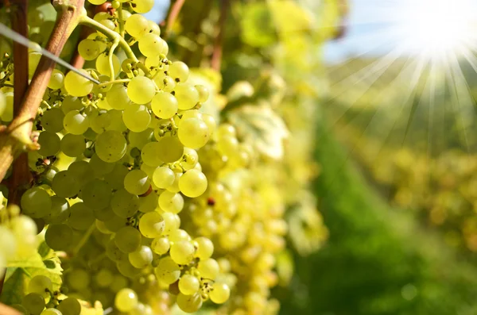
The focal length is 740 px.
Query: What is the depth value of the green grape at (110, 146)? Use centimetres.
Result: Approximately 39.8 centimeters
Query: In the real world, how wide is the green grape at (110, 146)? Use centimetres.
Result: Approximately 1.6 centimeters
